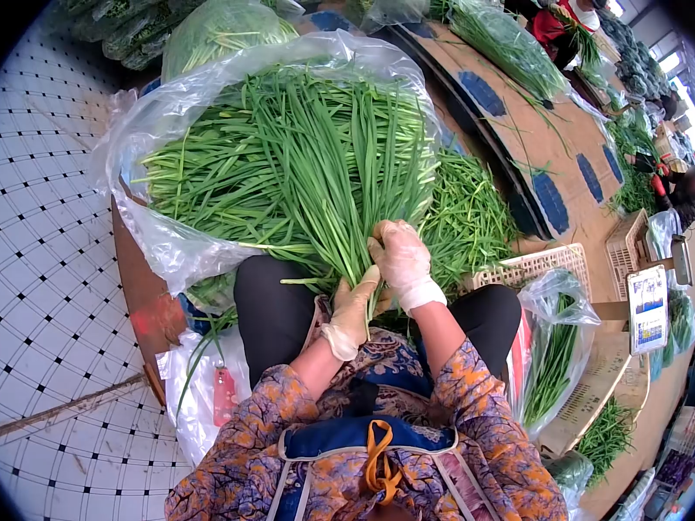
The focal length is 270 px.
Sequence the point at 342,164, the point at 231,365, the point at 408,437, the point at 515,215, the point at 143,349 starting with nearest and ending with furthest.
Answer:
the point at 408,437 → the point at 342,164 → the point at 231,365 → the point at 143,349 → the point at 515,215

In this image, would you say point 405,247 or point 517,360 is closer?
point 405,247

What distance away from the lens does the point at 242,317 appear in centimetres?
41.4

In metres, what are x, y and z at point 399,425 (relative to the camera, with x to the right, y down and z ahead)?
(0.060, 0.190, 0.262)

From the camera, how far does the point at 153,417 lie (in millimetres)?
598

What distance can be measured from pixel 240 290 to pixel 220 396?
0.344 m

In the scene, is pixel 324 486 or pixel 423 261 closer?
pixel 324 486

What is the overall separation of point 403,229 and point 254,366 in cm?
32.4

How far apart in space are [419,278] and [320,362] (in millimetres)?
174

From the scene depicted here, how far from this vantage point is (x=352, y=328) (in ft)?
1.191

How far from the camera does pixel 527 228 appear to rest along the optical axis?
31.94 inches

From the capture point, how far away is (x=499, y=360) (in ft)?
1.297

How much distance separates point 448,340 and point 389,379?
0.149m

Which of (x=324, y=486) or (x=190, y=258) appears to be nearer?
(x=324, y=486)

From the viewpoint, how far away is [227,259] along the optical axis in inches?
15.11

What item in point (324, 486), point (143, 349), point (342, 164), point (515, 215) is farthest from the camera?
point (515, 215)

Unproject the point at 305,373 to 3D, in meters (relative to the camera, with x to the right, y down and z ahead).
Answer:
(-0.058, 0.153, 0.337)

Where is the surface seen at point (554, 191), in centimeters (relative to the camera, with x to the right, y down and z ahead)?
(74.7, -26.5, 73.7)

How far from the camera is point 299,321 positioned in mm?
403

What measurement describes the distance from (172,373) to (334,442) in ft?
1.765

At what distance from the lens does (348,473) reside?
0.623ft

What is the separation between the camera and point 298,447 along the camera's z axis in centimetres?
22.3

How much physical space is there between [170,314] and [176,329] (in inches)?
2.32
